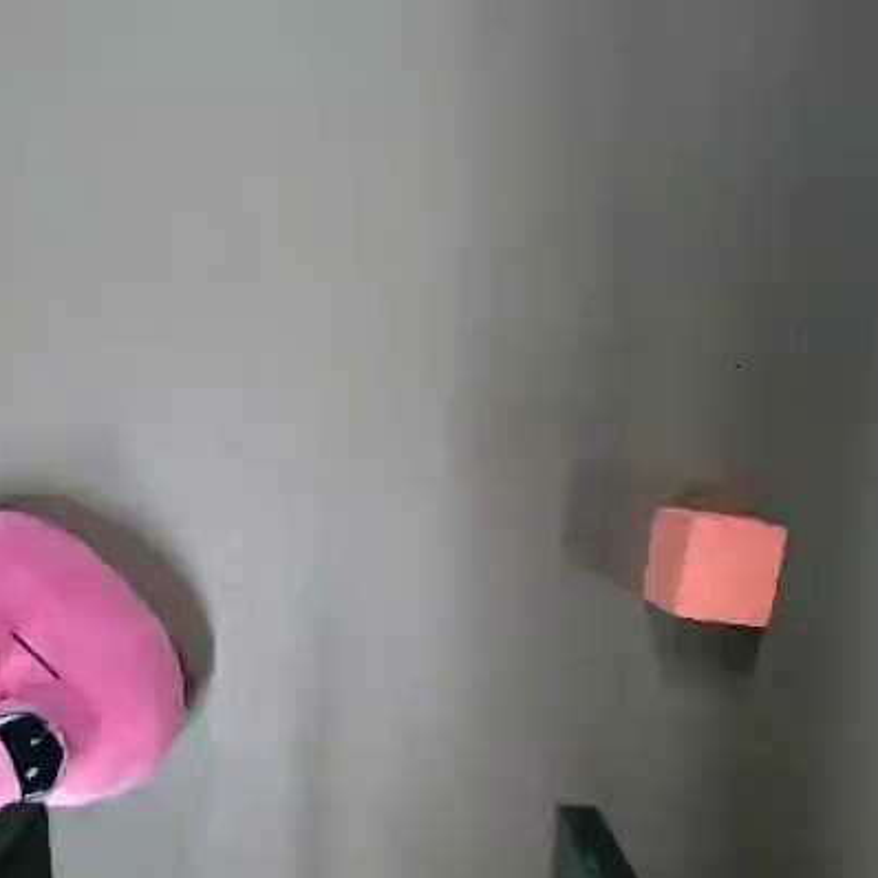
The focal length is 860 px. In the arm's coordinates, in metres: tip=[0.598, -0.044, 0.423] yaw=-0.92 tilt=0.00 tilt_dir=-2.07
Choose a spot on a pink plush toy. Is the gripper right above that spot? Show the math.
Pink plush toy: pixel (23, 687)
Going straight down, the gripper lands at: (349, 534)
Error right in the picture ~ -0.168 m
Error up in the picture ~ -0.063 m
Picture right, in the arm's axes = (cos(yaw), sin(yaw)) = (cos(-0.92), sin(-0.92)) = (0.606, -0.796)
Picture up, in the arm's axes = (-sin(yaw), cos(yaw)) = (0.796, 0.606)
Move = error right * picture right + error up * picture up = -0.168 * (0.606, -0.796) + (-0.063) * (0.796, 0.606) = (-0.152, 0.096) m
New position = tip + move = (0.598, -0.044) + (-0.152, 0.096) = (0.446, 0.052) m
Distance to move = sqrt((-0.152)**2 + 0.096**2) = 0.180 m
Lined up (within 0.02 m)? 0.180 >= 0.02, so no
